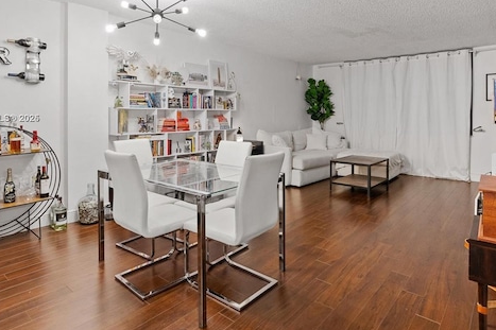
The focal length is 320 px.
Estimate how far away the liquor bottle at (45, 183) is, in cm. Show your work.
Opposite edges: (44, 165), (44, 197)
Actual size: about 33.6 cm
Size in pixels = 197 - 165 = 32 px
Distance = focal length * actual size / size in pixels = 320 * 33.6 / 32 = 336.0 cm
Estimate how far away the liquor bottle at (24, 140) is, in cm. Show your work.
Opposite edges: (23, 124), (27, 152)
Actual size: about 29.3 cm
Size in pixels = sqrt((27 - 23)^2 + (152 - 124)^2) = 28 px
Distance = focal length * actual size / size in pixels = 320 * 29.3 / 28 = 334.9 cm
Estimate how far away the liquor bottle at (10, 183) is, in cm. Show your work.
Opposite edges: (9, 168), (9, 203)
Actual size: about 34.4 cm
Size in pixels = 203 - 168 = 35 px
Distance = focal length * actual size / size in pixels = 320 * 34.4 / 35 = 314.5 cm
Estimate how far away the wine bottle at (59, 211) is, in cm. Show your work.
Opposite edges: (58, 195), (59, 231)
Actual size: about 39.1 cm
Size in pixels = sqrt((59 - 58)^2 + (231 - 195)^2) = 36 px
Distance = focal length * actual size / size in pixels = 320 * 39.1 / 36 = 347.6 cm
